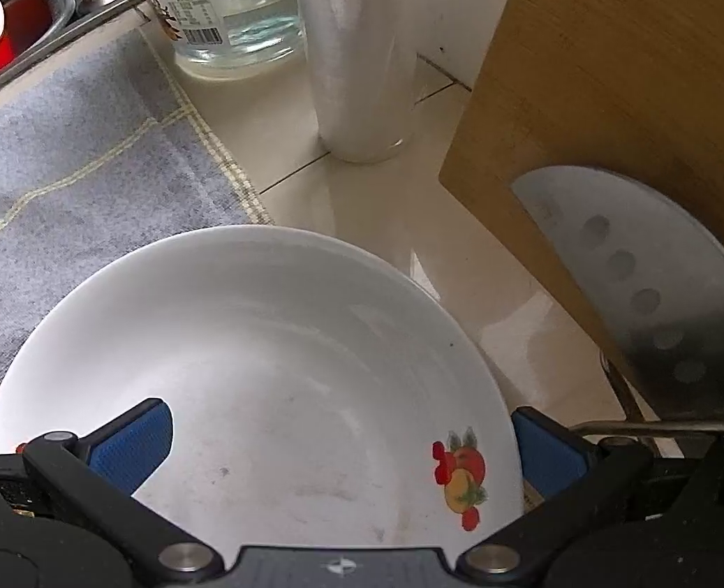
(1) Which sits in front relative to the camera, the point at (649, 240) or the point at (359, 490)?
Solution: point at (649, 240)
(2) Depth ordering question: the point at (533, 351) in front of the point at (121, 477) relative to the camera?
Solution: no
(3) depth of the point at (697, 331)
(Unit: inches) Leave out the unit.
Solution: 3.8
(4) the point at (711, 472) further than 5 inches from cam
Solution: no
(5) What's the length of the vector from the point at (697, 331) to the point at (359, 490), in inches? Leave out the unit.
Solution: 4.5
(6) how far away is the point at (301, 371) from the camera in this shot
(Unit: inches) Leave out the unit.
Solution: 7.1
